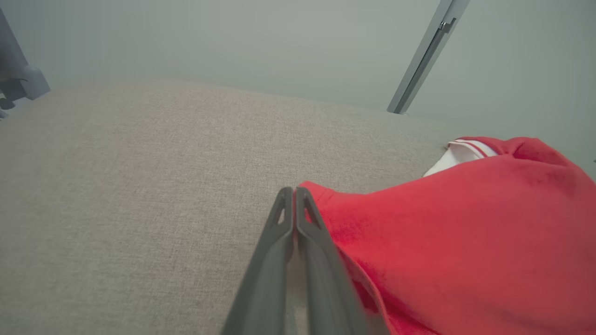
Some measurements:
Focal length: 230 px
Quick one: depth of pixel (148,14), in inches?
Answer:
I'd say 18.7 in.
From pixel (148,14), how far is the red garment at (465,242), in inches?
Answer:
Somewhere around 25.8 in.
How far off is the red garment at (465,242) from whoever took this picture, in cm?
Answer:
About 14.9 cm.
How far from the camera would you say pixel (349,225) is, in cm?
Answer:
Roughly 14.8 cm from the viewpoint.
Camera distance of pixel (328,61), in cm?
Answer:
Pixel (328,61) sits about 58.2 cm away.
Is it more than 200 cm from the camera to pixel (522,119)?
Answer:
nope
